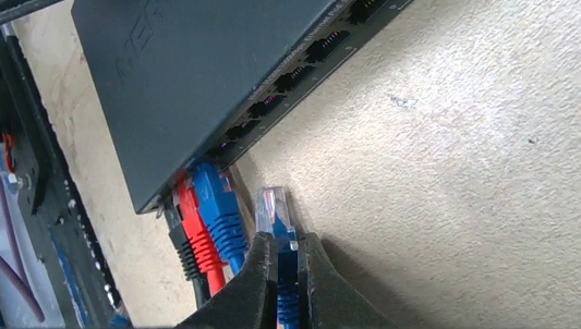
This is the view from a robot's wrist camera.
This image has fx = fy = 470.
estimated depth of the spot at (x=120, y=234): 28.1 centimeters
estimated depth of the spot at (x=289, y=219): 15.3 centimeters
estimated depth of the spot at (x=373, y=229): 13.3 centimeters
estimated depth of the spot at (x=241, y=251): 16.2 centimeters
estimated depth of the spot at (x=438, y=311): 11.9 centimeters
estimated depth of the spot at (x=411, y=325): 12.7 centimeters
